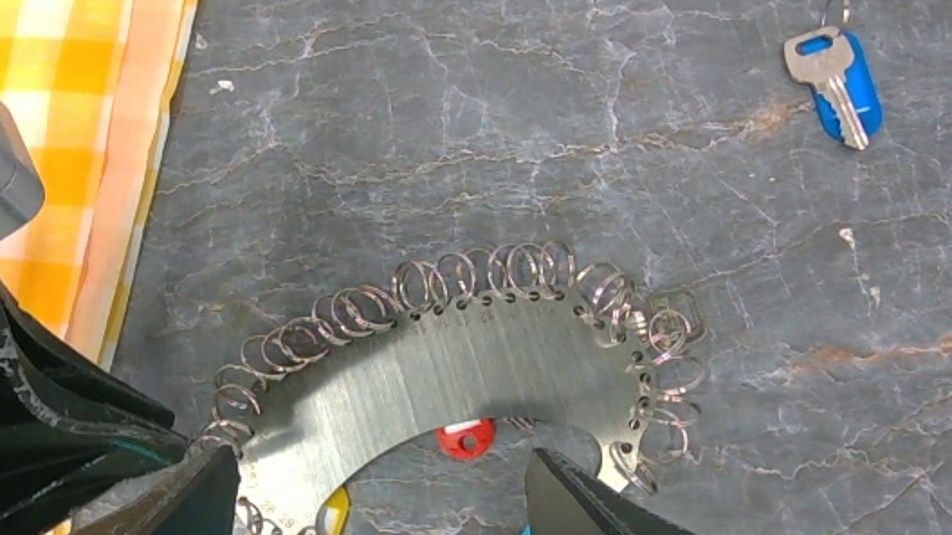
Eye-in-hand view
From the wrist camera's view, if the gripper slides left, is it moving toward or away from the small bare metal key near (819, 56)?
Away from.

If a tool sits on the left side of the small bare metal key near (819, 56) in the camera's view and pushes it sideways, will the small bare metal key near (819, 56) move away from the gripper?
Yes.

